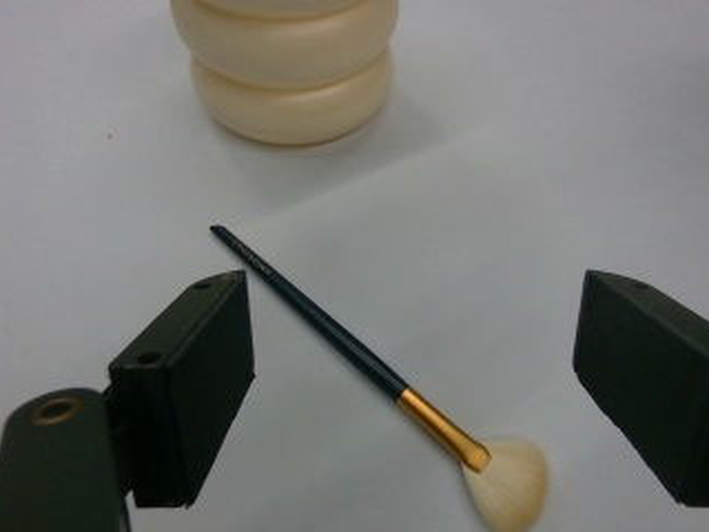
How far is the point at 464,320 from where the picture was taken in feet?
0.61

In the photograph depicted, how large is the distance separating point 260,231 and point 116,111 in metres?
0.11

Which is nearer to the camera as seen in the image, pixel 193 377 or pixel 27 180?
pixel 193 377

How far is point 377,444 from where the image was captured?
0.16m

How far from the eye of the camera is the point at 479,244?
0.20 meters

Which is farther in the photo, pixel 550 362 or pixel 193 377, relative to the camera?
pixel 550 362

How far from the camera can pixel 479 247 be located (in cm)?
20.4

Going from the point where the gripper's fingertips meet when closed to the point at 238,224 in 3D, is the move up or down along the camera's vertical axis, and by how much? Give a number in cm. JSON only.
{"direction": "up", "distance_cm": 2.5}

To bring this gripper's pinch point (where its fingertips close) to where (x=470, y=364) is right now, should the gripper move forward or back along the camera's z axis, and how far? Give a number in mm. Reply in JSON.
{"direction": "forward", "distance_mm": 63}

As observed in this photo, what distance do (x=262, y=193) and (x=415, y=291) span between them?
0.276ft

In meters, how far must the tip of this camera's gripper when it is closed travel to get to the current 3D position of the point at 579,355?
0.04

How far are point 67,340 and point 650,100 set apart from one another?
0.30 metres

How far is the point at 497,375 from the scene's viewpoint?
0.569ft

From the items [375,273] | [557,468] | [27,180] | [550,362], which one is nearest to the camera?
[557,468]

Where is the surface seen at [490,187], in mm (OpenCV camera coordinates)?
(64, -37, 222)

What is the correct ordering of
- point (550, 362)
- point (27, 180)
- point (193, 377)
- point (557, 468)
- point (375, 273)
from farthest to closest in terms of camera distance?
1. point (27, 180)
2. point (375, 273)
3. point (550, 362)
4. point (557, 468)
5. point (193, 377)

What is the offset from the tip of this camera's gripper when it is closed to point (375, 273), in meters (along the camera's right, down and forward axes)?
(-0.006, -0.004, 0.084)

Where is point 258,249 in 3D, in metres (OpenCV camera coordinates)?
(-0.040, -0.007, 0.205)

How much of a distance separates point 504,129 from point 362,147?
74 mm

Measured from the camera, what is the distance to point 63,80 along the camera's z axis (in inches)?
10.54

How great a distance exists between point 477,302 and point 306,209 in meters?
0.09

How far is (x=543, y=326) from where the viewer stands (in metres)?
0.18

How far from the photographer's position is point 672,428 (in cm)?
7.2

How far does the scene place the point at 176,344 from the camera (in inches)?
2.87

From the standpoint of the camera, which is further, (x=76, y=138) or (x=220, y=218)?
(x=76, y=138)

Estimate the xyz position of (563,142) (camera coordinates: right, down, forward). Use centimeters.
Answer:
(10.6, -6.2, 23.8)

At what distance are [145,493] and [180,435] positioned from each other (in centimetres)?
1.1
